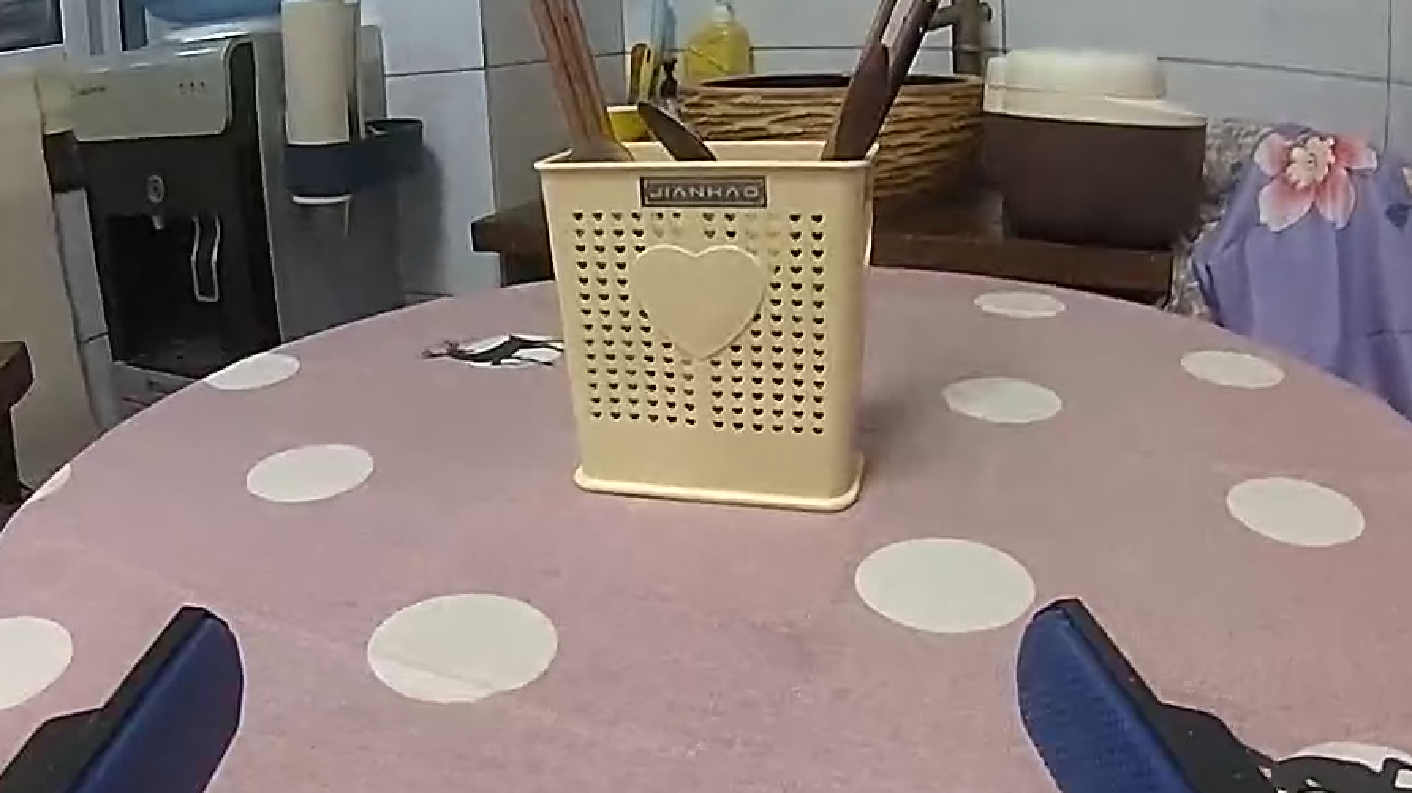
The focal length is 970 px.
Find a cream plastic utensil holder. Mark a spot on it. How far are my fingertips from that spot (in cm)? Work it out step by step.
Where the fingertips would meet: at (636, 603), depth ≈ 12.9 cm
Cream plastic utensil holder: at (709, 289), depth ≈ 40.4 cm
Forward = object depth - fingertip depth = 40.4 - 12.9 = 27.5 cm
Right of the fingertips ≈ 3.2 cm
Down from the fingertips ≈ -5.5 cm
Total distance = √(forward² + right² + down²) = √(27.5² + 3.2² + (-5.5)²) = 28.2 cm
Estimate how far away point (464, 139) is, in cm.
120.4
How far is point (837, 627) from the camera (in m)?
0.34
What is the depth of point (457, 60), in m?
1.18
